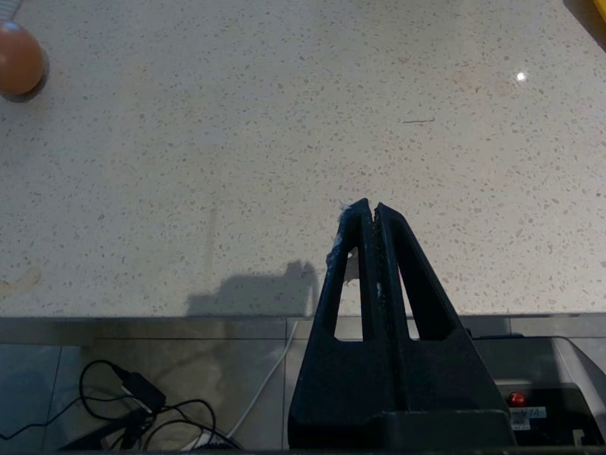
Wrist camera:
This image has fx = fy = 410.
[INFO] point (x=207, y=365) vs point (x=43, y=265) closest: point (x=43, y=265)
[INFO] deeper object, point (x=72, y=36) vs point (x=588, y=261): point (x=72, y=36)
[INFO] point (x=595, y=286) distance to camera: 271 mm
